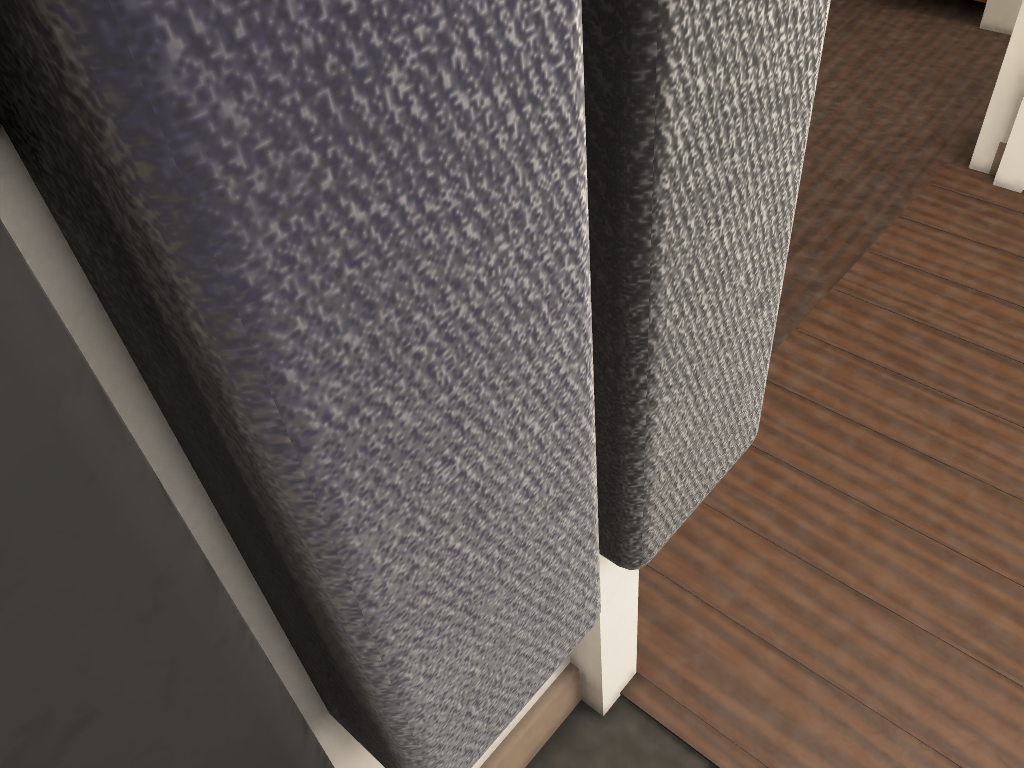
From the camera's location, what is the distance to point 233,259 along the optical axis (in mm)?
400

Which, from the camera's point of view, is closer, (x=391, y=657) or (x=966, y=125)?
(x=391, y=657)

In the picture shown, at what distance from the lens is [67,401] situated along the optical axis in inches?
14.45

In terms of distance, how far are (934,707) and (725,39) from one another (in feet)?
4.327

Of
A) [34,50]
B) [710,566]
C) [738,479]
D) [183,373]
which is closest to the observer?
[34,50]

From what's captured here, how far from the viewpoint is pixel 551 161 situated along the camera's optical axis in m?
0.550

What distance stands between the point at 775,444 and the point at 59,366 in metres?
1.775

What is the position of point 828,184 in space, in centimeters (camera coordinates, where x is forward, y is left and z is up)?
(263.9, -96.7, 61.0)

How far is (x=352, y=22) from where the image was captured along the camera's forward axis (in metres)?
0.390

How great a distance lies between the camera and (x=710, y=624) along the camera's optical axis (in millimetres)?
1652

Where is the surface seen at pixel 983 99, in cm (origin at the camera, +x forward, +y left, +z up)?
(290.4, -158.5, 95.7)

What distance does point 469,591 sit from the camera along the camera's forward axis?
72.1cm

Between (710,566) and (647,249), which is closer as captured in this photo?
(647,249)

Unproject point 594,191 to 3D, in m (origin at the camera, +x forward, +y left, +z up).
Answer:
(0.695, -0.066, 0.155)

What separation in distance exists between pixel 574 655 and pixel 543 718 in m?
0.118

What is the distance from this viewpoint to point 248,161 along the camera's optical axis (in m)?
0.381

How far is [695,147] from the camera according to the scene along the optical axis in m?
0.687

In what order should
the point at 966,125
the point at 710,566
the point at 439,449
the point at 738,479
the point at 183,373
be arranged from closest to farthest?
the point at 183,373 < the point at 439,449 < the point at 710,566 < the point at 738,479 < the point at 966,125

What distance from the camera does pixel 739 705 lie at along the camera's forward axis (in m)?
1.538

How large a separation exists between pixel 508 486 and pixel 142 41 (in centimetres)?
44.6

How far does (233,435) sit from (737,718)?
1.290 m

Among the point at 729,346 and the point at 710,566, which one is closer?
the point at 729,346

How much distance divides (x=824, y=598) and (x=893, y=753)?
0.300 metres
